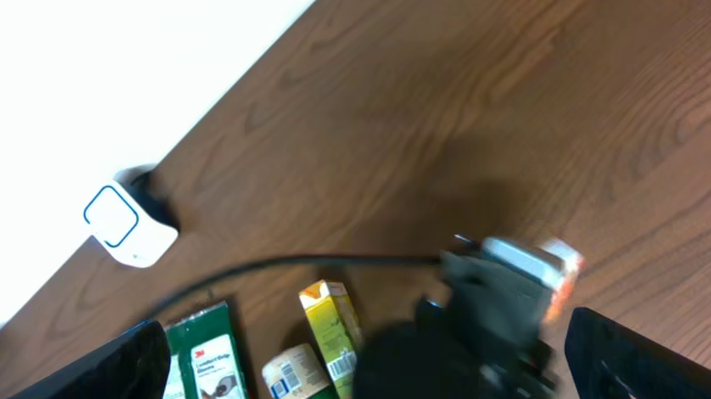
* **point <555, 222> depth (from camera):** 43.7 cm
* **point <322, 10> depth (from camera):** 64.2 cm
* **point <363, 179> depth (from camera):** 54.2 cm
* **point <442, 104> depth (from camera):** 52.2 cm
* **point <676, 367> depth (from camera):** 6.4 cm
